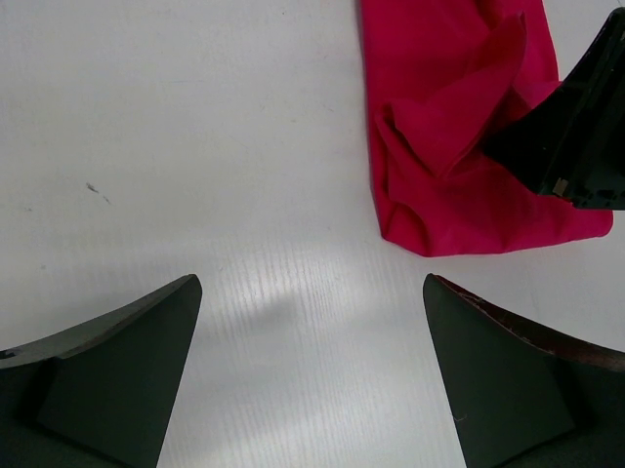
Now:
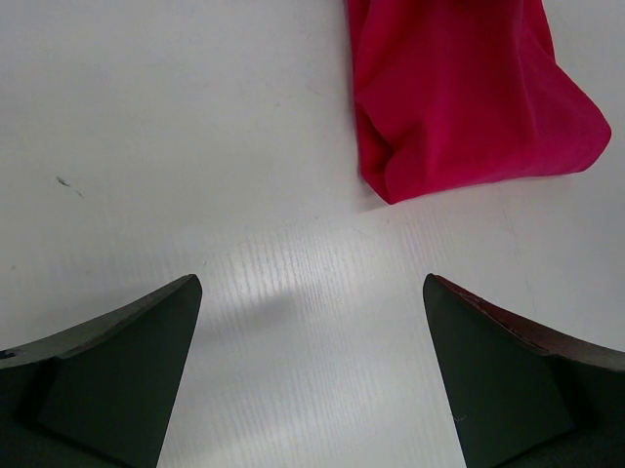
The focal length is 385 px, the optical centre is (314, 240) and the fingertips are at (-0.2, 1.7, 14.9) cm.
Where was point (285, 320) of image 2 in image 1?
[296, 325]
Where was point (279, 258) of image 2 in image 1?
[292, 266]
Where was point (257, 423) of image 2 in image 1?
[266, 425]
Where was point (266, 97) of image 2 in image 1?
[283, 113]
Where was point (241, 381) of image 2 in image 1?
[252, 384]
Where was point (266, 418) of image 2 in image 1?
[274, 421]
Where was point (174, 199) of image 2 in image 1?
[194, 207]
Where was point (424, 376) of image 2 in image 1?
[429, 386]
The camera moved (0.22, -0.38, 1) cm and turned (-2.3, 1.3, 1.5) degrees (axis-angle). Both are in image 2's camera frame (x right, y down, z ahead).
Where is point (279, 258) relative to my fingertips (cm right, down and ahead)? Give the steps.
Match in image 1: (292, 266)
Lens distortion: small
Corrected for the turn = (292, 266) rotated by (2.3, -1.3, -1.5) degrees = (284, 251)
Parallax in y = 251 − 258 = -7 px, too small to triangulate
Depth ≈ 23.7 cm
Right of the camera = (x − centre x) × depth / focal length = (279 − 314) × 23.7 / 385 = -2.2 cm
Down from the camera = (y − centre y) × depth / focal length = (258 − 240) × 23.7 / 385 = 1.1 cm
Offset = (right, down, depth) − fingertips = (-2.2, 1.1, 23.7) − (-0.2, 1.7, 14.9) = (-2.0, -0.6, 8.8) cm
Is that point where the fingertips would close? no
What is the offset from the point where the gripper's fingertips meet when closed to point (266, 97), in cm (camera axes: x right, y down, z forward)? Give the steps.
Match in image 1: (283, 113)
Lens distortion: small
Corrected for the turn = (283, 113) rotated by (2.3, -1.3, -1.5) degrees = (270, 96)
Parallax in x = 270 − 266 = 4 px, too small to triangulate
Depth ≈ 24.7 cm
Right of the camera = (x − centre x) × depth / focal length = (266 − 314) × 24.7 / 385 = -3.1 cm
Down from the camera = (y − centre y) × depth / focal length = (97 − 240) × 24.7 / 385 = -9.2 cm
Offset = (right, down, depth) − fingertips = (-3.1, -9.2, 24.7) − (-0.2, 1.7, 14.9) = (-2.9, -10.9, 9.8) cm
Is that point where the fingertips would close? no
